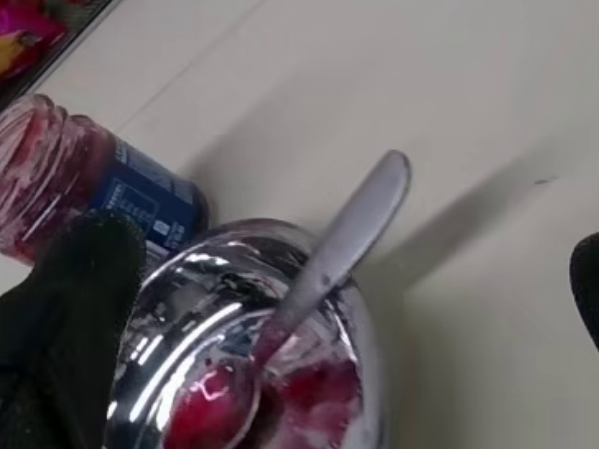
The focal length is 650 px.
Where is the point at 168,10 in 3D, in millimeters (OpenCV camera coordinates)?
(-87, -143, 433)

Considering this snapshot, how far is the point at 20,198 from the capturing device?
0.224 m

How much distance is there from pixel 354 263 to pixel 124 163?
115 mm

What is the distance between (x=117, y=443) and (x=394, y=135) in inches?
5.76

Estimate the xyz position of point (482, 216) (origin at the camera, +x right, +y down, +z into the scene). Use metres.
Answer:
(0.051, -0.002, 0.182)

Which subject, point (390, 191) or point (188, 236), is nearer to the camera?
point (390, 191)

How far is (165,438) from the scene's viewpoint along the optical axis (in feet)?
0.720

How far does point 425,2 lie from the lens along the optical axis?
0.819 feet

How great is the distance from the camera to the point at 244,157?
0.283m

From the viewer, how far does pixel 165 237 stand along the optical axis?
26.2 cm

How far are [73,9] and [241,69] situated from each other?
0.341 metres

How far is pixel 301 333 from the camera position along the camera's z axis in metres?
0.193

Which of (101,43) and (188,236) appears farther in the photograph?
(101,43)

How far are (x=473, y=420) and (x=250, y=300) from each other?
88 mm

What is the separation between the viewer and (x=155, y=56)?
1.340 ft

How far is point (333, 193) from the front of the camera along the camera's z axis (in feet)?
0.761

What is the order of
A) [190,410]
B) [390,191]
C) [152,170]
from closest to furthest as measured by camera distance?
1. [390,191]
2. [190,410]
3. [152,170]

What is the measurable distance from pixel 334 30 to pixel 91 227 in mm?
211

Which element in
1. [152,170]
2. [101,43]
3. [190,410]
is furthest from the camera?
[101,43]

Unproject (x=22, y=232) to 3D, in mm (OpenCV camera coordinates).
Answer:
(-98, 3, 229)

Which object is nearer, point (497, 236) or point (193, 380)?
point (497, 236)

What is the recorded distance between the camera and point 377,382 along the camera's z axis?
158mm

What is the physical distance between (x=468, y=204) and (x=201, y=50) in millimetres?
227
